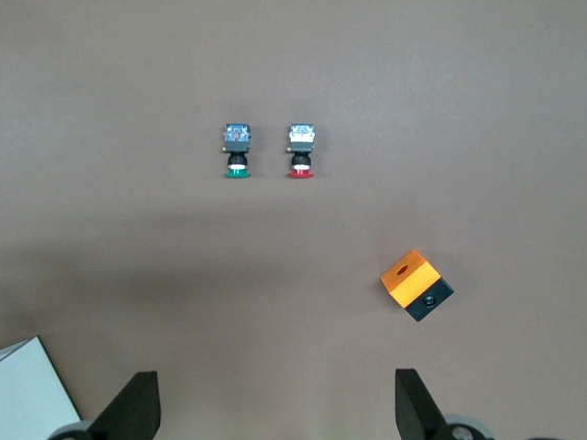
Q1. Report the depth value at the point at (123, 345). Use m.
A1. 0.689m

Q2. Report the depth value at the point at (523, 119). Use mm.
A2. 605mm

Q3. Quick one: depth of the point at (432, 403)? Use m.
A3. 0.122m

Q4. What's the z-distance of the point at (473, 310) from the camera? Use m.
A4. 0.661m

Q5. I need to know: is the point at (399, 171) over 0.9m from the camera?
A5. No

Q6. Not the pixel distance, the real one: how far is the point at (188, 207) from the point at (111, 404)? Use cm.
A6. 53.8cm

